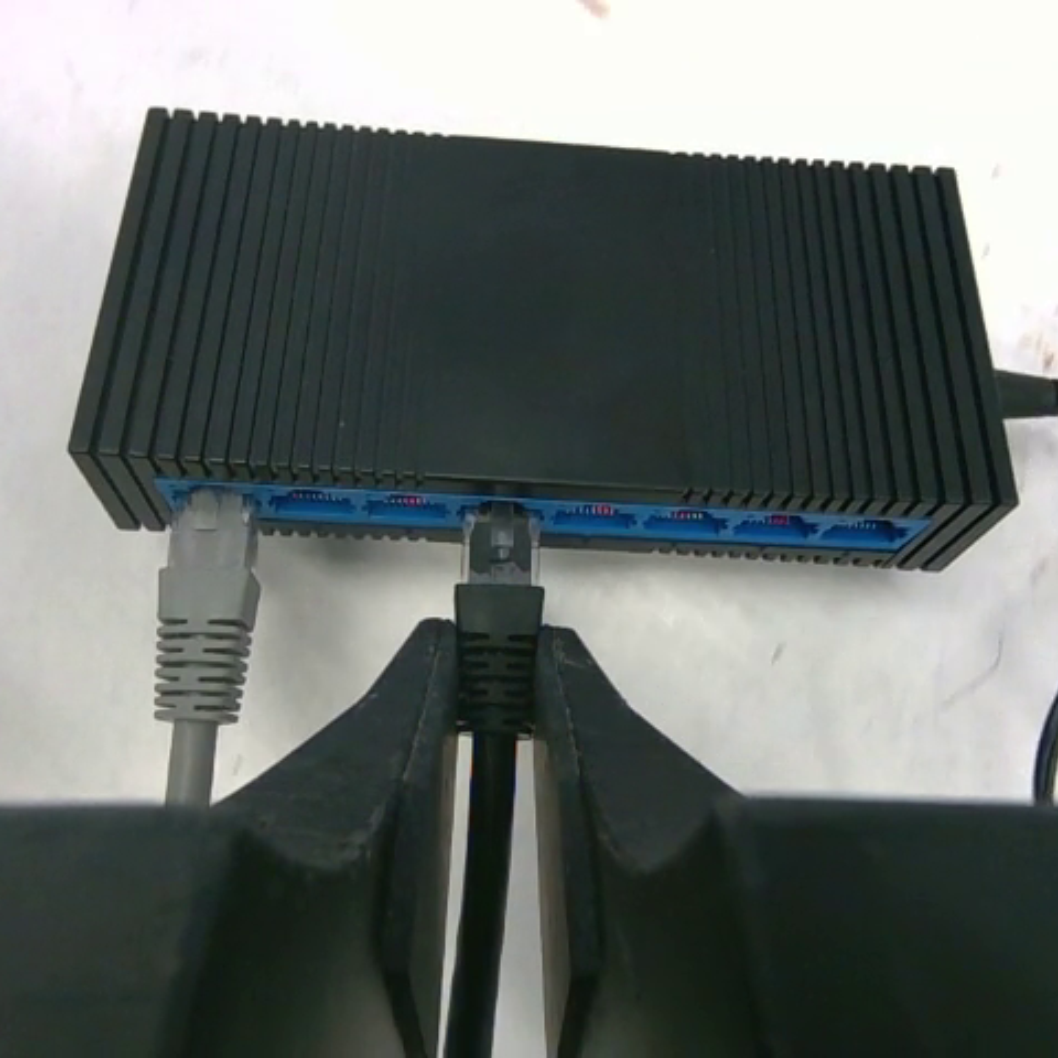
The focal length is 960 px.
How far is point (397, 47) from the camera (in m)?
0.197
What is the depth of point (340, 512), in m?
0.152
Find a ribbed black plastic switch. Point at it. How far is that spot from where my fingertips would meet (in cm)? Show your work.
Where the fingertips would meet: pixel (495, 645), depth ≈ 14.9 cm
Ribbed black plastic switch: pixel (536, 309), depth ≈ 14.9 cm
Forward = object depth − fingertip depth = 14.9 − 14.9 = 0.0 cm
Right of the fingertips ≈ 0.6 cm
Down from the fingertips ≈ -5.2 cm
Total distance = √(forward² + right² + down²) = √(0.0² + 0.6² + (-5.2)²) = 5.2 cm
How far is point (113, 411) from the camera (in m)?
0.137
